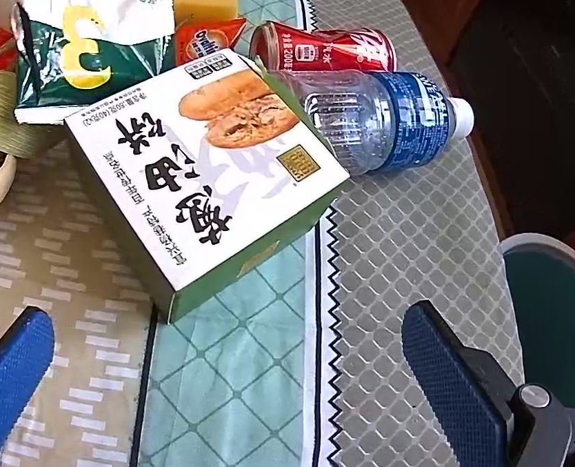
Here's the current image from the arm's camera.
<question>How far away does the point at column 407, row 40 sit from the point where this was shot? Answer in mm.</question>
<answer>379 mm</answer>
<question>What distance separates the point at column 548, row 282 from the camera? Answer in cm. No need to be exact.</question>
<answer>39 cm</answer>
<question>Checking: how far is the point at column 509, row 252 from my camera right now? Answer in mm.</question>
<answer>357 mm</answer>
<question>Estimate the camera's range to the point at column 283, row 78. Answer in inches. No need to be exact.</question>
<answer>8 in</answer>
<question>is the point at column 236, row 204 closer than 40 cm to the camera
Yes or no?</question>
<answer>yes</answer>
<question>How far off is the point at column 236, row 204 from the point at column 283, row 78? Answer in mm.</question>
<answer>85 mm</answer>
